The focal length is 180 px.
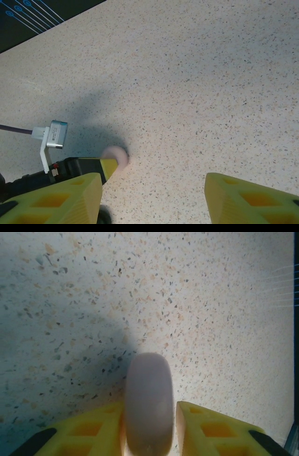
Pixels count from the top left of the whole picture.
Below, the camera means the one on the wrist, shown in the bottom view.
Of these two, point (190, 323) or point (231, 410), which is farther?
point (231, 410)

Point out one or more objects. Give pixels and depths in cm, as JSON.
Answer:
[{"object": "pale pink case", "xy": [149, 405], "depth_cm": 6.4}]

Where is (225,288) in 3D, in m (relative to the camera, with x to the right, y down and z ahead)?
(0.081, -0.060, 0.194)

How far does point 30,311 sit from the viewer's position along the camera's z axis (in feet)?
0.24

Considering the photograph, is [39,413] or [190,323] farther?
[190,323]

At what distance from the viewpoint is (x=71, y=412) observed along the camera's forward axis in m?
0.09

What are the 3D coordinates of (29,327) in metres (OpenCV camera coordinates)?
(-0.049, -0.007, 0.074)

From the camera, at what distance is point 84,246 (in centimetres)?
8.9

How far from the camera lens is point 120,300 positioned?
4.08 inches

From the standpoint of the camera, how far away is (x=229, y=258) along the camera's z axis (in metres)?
0.20

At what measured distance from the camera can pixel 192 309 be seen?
0.15 m

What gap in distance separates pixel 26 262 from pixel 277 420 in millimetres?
480

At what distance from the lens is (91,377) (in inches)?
3.66

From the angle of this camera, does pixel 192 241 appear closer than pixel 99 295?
No

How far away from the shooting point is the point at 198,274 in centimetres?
15.7

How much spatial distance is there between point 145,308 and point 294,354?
0.54 metres

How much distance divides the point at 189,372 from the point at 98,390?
8.2 centimetres

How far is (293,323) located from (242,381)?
1.177ft
